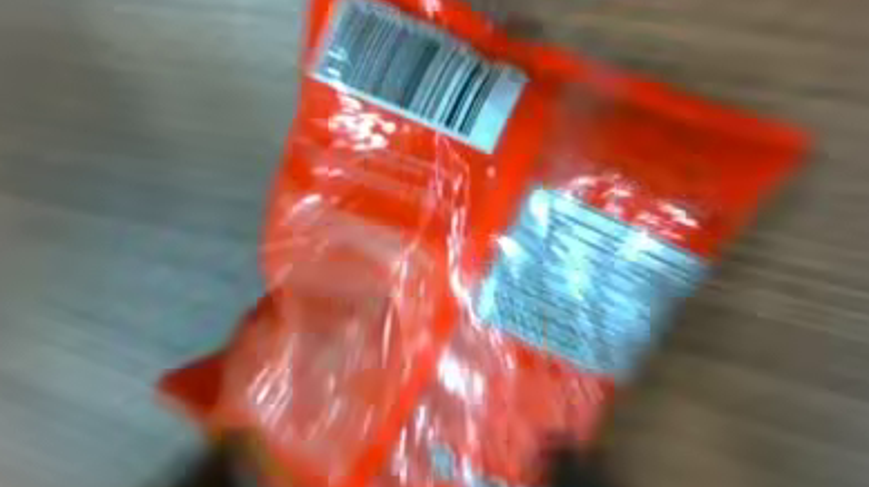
Q1. To be placed on the white barcode label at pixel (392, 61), does the packet have to go down or up in the frame?
A1. up

Q2. Is the packet to the right or left of the gripper in the image?
A2. right

